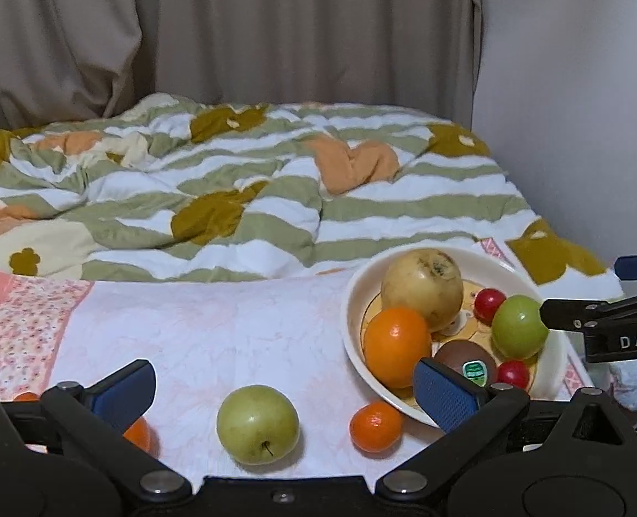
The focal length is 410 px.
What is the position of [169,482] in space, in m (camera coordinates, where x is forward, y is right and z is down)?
(0.059, -0.024, 0.038)

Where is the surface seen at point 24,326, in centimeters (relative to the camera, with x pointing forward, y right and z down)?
(33.3, -29.3, 6.7)

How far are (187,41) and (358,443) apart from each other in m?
1.312

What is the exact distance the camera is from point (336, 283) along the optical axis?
0.409 m

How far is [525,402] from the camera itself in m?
0.089

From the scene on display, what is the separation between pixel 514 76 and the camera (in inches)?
40.94

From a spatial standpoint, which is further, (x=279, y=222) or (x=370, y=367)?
(x=279, y=222)

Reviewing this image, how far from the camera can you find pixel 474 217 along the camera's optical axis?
80.8 centimetres

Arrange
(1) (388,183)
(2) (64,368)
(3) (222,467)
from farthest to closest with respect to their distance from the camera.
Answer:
(1) (388,183), (2) (64,368), (3) (222,467)

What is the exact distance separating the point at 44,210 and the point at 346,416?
2.696ft

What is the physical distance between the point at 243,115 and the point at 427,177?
0.607 metres

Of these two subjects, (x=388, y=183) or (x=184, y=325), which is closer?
(x=184, y=325)

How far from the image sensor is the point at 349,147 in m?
1.025

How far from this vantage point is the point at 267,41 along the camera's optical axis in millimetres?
1229

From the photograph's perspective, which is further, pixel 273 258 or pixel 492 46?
pixel 492 46

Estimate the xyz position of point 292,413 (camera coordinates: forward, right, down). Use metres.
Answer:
(0.253, -0.016, 0.100)

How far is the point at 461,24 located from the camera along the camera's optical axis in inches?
45.30

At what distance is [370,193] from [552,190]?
524 mm

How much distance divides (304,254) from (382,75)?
0.958 m

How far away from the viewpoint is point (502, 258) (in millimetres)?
440

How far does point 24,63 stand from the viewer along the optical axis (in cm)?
98.0

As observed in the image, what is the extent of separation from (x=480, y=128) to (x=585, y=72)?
1.783ft

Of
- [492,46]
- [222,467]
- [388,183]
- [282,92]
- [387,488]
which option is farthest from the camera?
[282,92]
